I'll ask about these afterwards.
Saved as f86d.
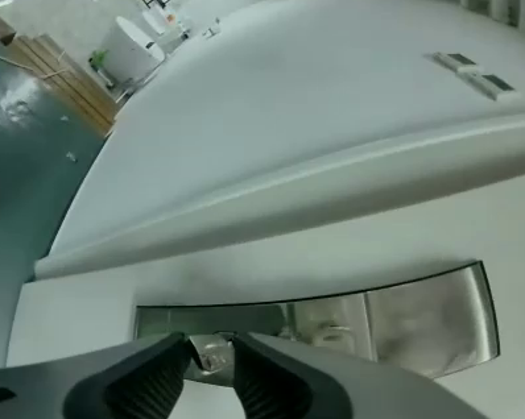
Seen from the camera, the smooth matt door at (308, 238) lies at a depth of 177 millimeters.
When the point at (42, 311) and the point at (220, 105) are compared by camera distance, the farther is the point at (220, 105).
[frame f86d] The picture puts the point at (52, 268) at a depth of 356 millimeters.
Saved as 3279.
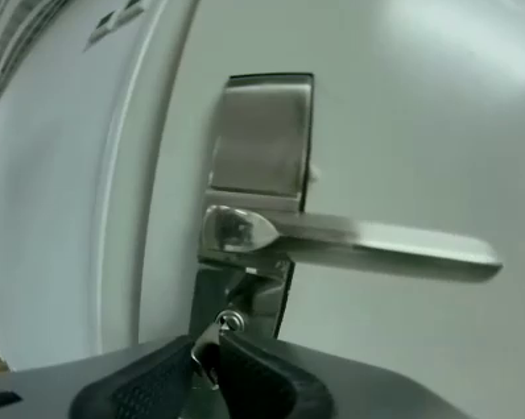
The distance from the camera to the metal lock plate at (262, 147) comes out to 140 millimeters.
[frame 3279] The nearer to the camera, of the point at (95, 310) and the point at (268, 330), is the point at (268, 330).
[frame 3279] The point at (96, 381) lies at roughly 33 millimeters from the camera.
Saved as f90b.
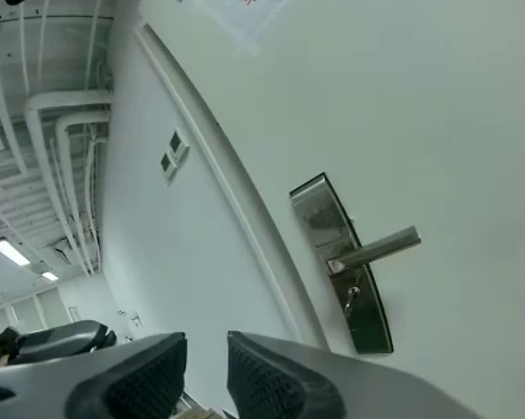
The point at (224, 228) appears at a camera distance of 561 millimeters.
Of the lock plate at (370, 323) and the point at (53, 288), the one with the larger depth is the point at (53, 288).
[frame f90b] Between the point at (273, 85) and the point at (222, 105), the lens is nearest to the point at (273, 85).
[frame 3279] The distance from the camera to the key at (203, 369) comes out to 86 millimeters.
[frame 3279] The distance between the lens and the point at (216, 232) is 132 millimeters.
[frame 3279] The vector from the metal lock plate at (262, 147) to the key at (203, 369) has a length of 146 millimeters.
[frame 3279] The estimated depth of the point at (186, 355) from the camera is 80 millimeters.
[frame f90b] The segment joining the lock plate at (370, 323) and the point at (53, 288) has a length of 5697 millimeters.
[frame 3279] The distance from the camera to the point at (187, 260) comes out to 140 millimeters.
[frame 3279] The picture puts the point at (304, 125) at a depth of 137 millimeters.
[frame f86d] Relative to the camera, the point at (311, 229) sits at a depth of 181 millimeters.
